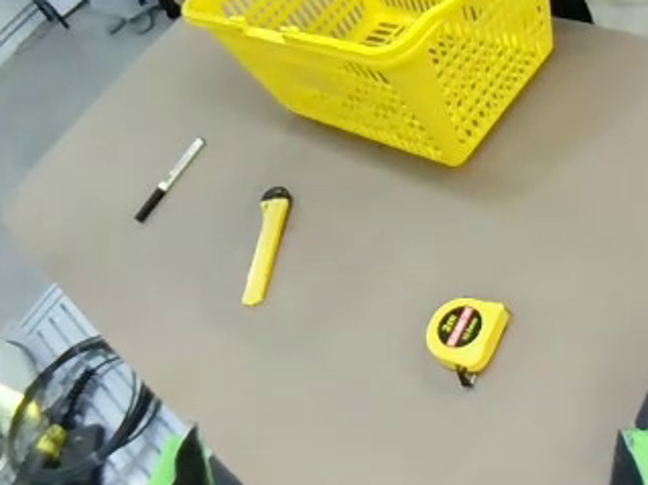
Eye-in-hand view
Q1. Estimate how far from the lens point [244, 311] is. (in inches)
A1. It's roughly 32 in from the lens.

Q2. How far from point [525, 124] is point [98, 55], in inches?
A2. Somewhere around 119 in.

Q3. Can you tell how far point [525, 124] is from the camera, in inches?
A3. Looks like 29 in.

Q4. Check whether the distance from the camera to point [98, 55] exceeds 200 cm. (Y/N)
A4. Y

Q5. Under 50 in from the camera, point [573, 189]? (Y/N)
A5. Y

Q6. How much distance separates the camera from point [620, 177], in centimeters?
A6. 62 cm from the camera.

